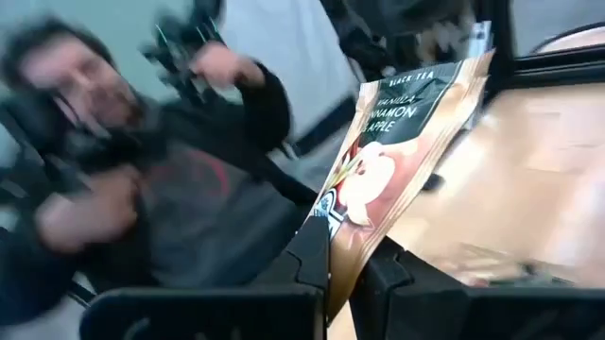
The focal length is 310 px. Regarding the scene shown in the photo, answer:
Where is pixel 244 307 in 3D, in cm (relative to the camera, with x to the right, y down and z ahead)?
(-0.7, 1.6, 3.5)

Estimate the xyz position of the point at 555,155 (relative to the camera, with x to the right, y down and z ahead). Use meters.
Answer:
(0.263, -0.017, 0.316)

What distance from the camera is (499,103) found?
44.0cm

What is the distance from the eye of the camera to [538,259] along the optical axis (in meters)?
0.238

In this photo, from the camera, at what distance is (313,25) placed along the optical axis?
2296 millimetres

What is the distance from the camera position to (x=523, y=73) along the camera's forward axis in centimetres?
44.4

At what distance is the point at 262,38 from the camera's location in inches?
82.86

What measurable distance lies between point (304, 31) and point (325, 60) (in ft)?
0.876

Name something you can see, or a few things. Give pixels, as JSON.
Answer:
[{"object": "person", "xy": [143, 190]}]

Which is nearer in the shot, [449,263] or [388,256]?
[388,256]

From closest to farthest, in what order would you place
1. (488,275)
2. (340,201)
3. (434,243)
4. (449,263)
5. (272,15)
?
1. (340,201)
2. (488,275)
3. (449,263)
4. (434,243)
5. (272,15)

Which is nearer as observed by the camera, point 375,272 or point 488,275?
point 375,272

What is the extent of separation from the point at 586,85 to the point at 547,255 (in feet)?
0.924

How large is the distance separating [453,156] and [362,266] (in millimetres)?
368

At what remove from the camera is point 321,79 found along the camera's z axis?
7.793ft

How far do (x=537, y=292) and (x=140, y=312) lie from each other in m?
0.047

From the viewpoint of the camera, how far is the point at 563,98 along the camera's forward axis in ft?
1.256

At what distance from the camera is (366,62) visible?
588mm
